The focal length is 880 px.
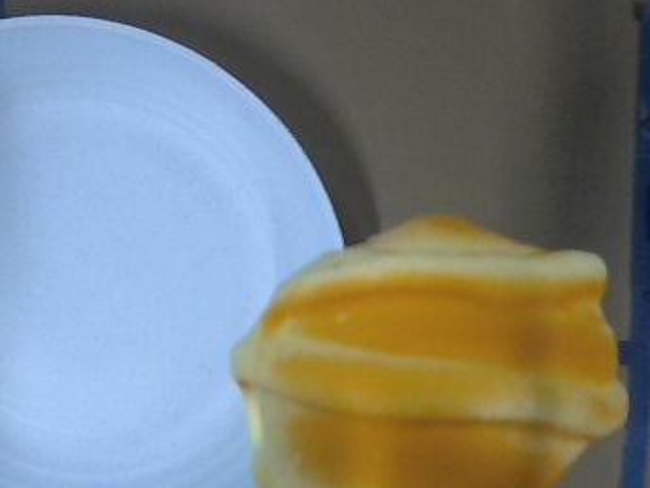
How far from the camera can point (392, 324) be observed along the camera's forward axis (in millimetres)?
140

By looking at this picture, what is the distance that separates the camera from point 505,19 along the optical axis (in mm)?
318

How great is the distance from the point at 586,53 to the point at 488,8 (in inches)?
1.57

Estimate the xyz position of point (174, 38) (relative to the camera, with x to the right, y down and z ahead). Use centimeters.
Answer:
(-5.4, -7.4, 31.9)

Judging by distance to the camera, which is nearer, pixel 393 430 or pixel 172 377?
pixel 393 430

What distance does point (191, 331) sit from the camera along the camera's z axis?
0.331 meters

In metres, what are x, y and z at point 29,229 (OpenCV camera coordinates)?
(-0.109, -0.005, 0.324)

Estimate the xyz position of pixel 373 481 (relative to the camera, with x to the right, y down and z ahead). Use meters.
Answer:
(0.007, 0.036, 0.133)

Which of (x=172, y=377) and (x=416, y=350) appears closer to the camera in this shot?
(x=416, y=350)

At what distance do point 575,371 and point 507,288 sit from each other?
0.057 ft

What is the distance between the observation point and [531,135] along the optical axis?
325 mm

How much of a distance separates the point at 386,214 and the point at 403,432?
199mm

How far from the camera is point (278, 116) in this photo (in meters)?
0.323

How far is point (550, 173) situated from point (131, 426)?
0.186 meters

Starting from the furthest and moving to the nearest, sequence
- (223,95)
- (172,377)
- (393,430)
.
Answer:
(172,377) → (223,95) → (393,430)

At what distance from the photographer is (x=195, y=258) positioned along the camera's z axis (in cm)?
32.6

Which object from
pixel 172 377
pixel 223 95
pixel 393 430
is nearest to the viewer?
pixel 393 430

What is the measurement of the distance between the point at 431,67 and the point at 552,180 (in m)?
0.062

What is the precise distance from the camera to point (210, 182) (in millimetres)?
320

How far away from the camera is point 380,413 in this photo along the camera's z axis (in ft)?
0.441

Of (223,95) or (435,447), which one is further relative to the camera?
(223,95)

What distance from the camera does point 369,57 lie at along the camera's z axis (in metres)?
0.320
